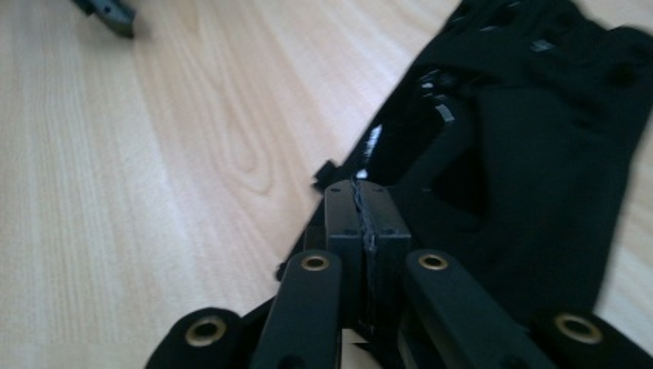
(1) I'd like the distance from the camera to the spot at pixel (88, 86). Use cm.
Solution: Its depth is about 18.0 centimeters.
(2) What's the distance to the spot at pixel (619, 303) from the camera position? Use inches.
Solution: 4.3 inches.
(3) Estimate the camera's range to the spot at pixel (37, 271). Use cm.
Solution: About 13.2 centimeters from the camera.
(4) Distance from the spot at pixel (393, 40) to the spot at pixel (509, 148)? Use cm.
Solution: approx 9.5 centimeters
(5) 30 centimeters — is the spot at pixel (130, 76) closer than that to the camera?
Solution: Yes.
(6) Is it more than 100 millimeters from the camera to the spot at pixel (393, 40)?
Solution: Yes.
